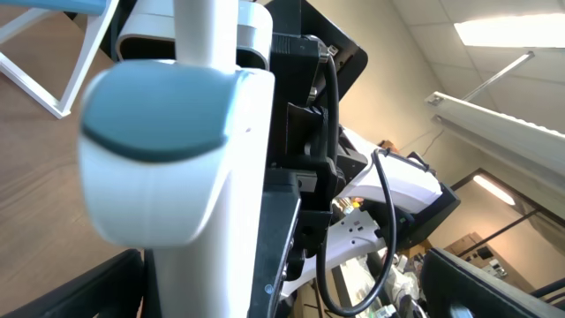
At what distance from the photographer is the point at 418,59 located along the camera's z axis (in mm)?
4730

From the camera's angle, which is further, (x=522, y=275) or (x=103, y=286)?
(x=522, y=275)

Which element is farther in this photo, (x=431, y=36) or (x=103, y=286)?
(x=431, y=36)

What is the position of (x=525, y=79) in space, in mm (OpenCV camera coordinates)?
(2949, -951, 3360)

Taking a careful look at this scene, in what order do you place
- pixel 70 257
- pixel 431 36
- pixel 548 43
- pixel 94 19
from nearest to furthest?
pixel 70 257, pixel 94 19, pixel 548 43, pixel 431 36

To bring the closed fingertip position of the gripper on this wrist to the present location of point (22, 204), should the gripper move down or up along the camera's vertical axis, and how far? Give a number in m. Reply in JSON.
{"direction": "down", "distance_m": 0.027}

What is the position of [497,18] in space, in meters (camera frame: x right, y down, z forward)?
(2.377, -1.521, 3.055)

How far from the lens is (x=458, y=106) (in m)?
3.848

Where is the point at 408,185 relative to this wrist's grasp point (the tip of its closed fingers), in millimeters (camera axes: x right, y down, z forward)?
(158, -5, 247)

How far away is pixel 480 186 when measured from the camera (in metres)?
4.673

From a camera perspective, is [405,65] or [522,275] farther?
[405,65]

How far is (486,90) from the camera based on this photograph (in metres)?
4.100

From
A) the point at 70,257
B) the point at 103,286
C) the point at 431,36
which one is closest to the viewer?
the point at 103,286

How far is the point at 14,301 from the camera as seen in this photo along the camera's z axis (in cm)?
32.9

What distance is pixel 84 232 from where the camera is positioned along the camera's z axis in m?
0.448

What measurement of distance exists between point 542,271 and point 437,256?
4.856 meters

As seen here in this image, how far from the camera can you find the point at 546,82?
3.146m

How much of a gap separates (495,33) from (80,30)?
3972mm

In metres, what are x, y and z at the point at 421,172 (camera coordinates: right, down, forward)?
(0.189, 0.016, 0.372)

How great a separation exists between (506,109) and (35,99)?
16.723 feet

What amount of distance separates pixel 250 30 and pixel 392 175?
0.289m

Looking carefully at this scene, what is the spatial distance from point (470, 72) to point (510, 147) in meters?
1.493

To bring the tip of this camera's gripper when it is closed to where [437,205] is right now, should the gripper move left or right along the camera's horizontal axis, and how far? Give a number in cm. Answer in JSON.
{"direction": "right", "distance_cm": 20.8}

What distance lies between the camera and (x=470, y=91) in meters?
4.457

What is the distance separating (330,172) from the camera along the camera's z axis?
5.78 inches

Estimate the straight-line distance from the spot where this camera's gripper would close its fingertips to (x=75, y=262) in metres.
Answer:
0.441

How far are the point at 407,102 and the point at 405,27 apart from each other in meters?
1.177
